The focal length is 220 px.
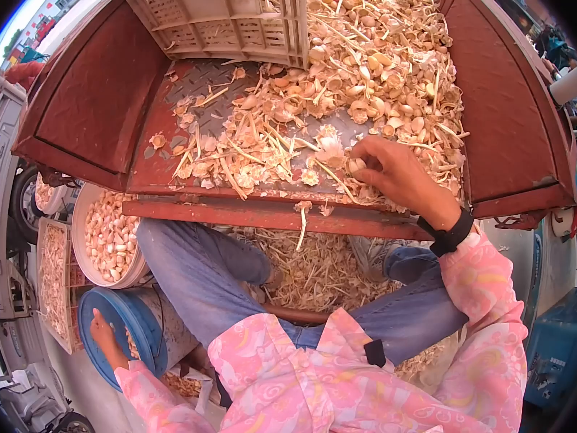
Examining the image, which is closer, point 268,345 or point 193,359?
point 268,345

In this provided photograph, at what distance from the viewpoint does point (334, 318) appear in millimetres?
367

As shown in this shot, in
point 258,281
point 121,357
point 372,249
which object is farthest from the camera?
point 372,249

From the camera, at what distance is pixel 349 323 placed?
35.0cm

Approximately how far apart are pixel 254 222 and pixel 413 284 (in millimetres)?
295

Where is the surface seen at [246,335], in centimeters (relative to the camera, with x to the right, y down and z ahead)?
(-7.2, 20.2, 33.4)

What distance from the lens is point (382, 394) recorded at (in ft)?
0.534

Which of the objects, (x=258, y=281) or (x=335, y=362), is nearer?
(x=335, y=362)

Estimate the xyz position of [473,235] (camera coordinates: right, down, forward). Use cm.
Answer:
(22.1, 2.0, 19.5)

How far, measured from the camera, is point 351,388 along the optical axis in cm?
19.2

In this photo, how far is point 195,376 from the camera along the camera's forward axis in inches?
20.66

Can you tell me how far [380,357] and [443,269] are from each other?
170 mm

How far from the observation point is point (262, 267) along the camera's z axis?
57.9 cm

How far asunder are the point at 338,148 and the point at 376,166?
0.197ft

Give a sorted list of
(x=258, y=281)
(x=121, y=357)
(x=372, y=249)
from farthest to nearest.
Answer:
(x=372, y=249) > (x=258, y=281) > (x=121, y=357)

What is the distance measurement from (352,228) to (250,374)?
0.277 metres

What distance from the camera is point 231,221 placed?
0.315 m

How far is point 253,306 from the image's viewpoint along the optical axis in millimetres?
382

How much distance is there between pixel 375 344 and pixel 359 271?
360 millimetres

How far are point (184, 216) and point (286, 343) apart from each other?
0.258 metres

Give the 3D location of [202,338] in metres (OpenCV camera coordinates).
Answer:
(-0.163, 0.231, 0.352)

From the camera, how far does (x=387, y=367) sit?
0.298m
